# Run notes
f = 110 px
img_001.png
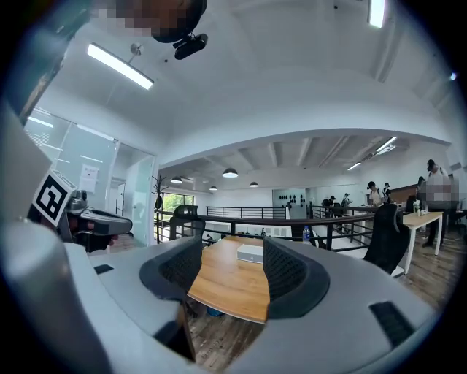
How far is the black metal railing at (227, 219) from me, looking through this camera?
5.3 feet
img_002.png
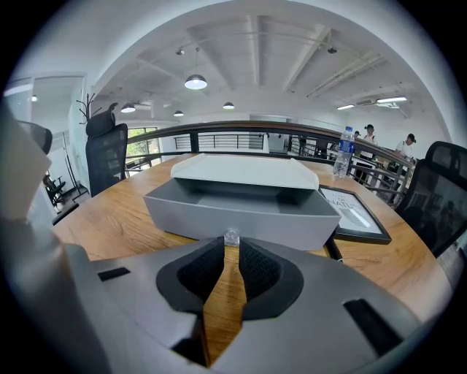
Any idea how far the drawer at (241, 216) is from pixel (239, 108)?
21.0 feet
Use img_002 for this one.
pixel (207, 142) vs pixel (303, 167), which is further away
pixel (207, 142)
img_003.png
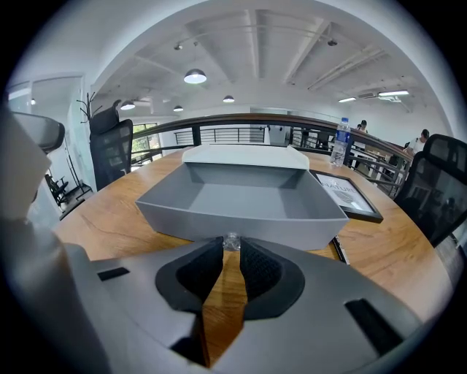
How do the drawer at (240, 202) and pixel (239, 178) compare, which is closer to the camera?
the drawer at (240, 202)
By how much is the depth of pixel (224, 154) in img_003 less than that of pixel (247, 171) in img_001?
22.9 feet
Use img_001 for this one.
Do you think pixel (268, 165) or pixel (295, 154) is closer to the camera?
pixel (295, 154)
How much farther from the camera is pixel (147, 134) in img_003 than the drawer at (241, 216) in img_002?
2.7 feet
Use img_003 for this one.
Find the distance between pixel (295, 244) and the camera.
0.4 feet
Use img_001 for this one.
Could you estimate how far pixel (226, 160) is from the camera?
19.5 feet
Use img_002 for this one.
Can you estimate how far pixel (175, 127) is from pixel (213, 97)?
19.0 feet
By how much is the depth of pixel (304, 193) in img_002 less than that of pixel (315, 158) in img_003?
1.1 feet
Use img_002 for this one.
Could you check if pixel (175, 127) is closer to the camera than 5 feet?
yes
